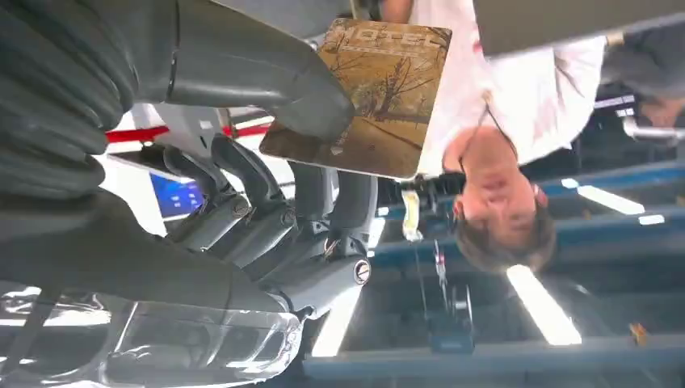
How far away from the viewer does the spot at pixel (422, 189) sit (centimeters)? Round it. Estimated at 215cm.
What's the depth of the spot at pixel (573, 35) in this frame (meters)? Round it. I'd say 0.22m.
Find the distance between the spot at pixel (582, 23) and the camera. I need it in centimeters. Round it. 22cm.
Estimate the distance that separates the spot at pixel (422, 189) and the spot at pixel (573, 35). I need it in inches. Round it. Best guess: 77in.
